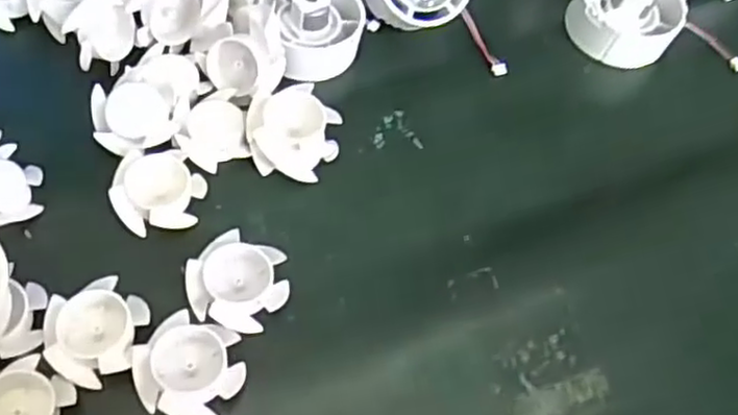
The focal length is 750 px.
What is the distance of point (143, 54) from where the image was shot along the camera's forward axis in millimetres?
359

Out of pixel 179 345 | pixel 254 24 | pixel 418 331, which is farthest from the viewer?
pixel 254 24

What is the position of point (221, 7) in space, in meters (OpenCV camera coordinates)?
(-0.071, -0.097, 0.355)

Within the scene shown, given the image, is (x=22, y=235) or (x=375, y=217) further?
(x=375, y=217)

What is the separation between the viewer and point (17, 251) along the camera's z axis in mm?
299

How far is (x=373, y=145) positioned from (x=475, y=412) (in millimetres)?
132

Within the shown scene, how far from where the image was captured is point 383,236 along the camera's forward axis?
0.336 metres

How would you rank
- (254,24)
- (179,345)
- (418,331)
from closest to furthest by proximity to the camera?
(179,345), (418,331), (254,24)

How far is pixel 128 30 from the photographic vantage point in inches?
14.03

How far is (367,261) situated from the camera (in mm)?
328

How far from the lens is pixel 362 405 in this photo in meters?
0.292

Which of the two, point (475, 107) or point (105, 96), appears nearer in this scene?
point (105, 96)

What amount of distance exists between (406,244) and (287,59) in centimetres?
11.0

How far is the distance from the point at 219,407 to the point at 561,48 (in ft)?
0.869

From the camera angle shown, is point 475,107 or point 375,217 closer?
point 375,217

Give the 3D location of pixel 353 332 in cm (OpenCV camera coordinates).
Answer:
(-0.7, 5.0, 30.7)

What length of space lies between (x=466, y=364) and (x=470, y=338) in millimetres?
12

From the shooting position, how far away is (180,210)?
0.320 meters

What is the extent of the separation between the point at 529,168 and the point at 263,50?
0.140 meters

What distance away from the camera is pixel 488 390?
30.4 centimetres

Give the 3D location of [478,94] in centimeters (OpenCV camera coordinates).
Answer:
(5.5, -5.8, 39.3)

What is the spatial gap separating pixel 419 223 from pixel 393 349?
0.064 meters

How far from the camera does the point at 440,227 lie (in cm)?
34.4
